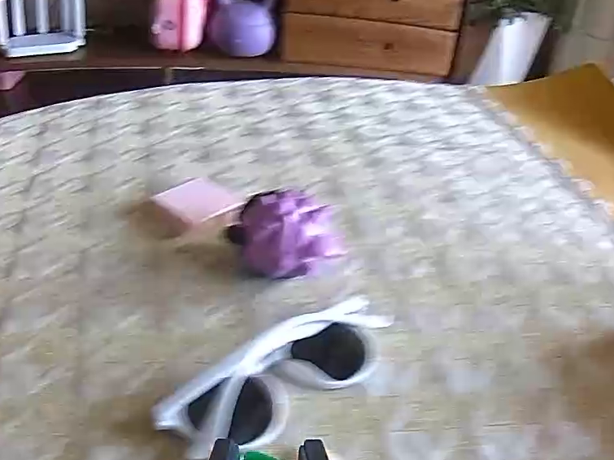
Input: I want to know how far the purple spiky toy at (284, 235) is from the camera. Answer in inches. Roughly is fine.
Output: 12
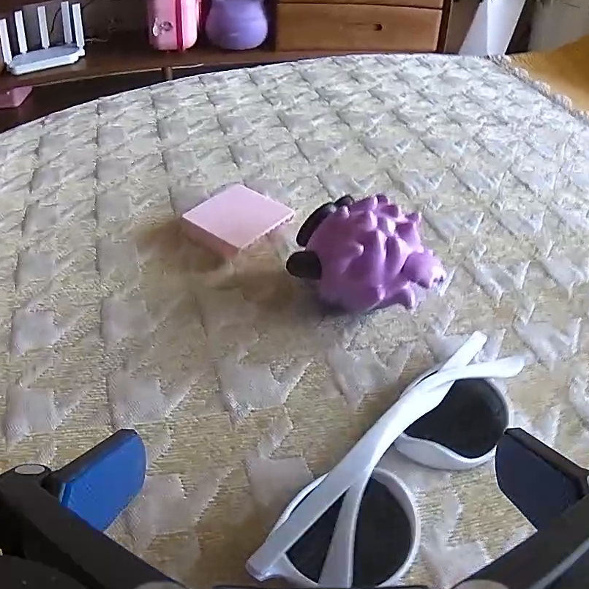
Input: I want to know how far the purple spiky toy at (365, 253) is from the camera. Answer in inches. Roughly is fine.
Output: 8
